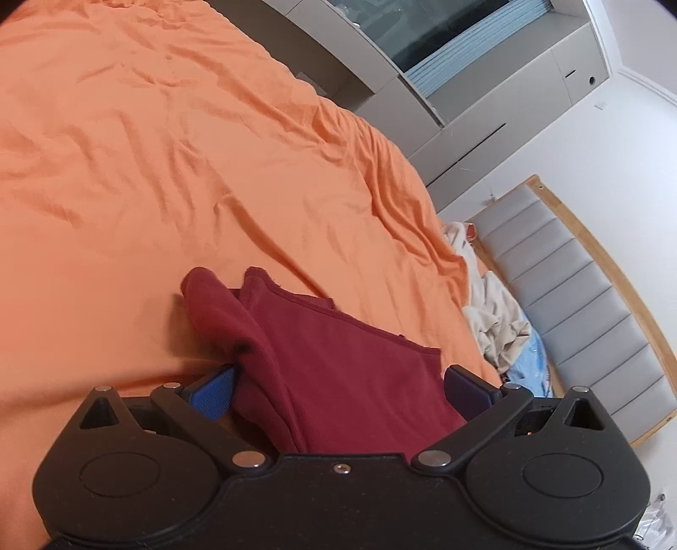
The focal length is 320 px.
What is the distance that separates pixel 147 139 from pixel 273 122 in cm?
41.9

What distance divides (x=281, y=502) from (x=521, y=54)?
7.897 ft

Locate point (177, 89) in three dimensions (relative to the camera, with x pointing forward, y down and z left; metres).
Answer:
(0.412, -0.354, 0.288)

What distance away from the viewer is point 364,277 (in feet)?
1.746

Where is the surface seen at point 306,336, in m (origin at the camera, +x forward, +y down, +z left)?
(0.304, 0.043, 0.035)

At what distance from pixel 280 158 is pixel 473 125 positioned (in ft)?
5.483

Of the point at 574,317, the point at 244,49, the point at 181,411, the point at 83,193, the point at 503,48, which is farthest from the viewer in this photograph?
the point at 503,48

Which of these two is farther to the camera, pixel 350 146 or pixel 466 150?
pixel 466 150

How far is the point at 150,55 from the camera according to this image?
15.83 inches

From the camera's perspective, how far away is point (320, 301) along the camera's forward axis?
36.7 centimetres

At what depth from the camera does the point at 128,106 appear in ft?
0.906

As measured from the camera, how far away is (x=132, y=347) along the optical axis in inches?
6.83

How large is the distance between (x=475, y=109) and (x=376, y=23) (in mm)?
1081

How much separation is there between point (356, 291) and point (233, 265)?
0.209 metres

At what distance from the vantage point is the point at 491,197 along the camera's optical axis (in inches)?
74.87

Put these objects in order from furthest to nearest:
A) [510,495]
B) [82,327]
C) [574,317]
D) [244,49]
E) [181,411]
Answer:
[574,317]
[244,49]
[82,327]
[181,411]
[510,495]

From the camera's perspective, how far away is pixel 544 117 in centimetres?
163.2

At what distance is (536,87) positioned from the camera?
4.802 feet

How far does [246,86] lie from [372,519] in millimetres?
785

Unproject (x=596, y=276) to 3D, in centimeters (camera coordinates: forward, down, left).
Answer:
(105.6, -6.7, -110.6)

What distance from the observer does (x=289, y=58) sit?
131.9cm

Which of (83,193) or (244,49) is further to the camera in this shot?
(244,49)
